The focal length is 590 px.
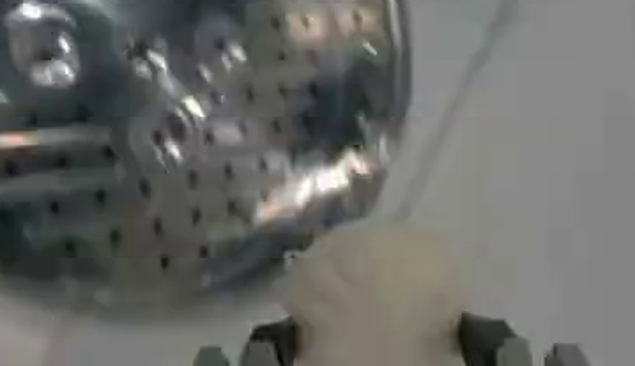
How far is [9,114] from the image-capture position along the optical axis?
0.315 m

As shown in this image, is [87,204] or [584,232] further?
[584,232]

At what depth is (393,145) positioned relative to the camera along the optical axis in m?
0.353

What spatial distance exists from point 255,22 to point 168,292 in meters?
0.181

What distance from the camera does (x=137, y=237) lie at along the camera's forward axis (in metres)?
0.345

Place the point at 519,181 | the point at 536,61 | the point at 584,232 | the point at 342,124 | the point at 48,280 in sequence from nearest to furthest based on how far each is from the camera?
the point at 48,280
the point at 342,124
the point at 584,232
the point at 519,181
the point at 536,61

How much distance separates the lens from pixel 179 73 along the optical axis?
36.4cm

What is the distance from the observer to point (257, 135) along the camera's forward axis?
0.383 m

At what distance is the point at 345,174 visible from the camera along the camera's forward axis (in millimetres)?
362

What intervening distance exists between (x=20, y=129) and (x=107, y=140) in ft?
0.143

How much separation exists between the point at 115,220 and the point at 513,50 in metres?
0.550

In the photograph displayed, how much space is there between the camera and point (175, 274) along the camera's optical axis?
0.355m

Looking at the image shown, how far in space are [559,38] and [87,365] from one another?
59.2cm

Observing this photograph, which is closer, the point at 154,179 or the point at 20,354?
the point at 20,354

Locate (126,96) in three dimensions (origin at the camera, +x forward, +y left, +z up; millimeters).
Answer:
(347, 110, 50)

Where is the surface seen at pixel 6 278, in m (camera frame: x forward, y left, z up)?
(0.309, 0.160, -0.049)

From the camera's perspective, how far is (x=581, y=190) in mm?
492

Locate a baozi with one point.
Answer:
[379, 305]
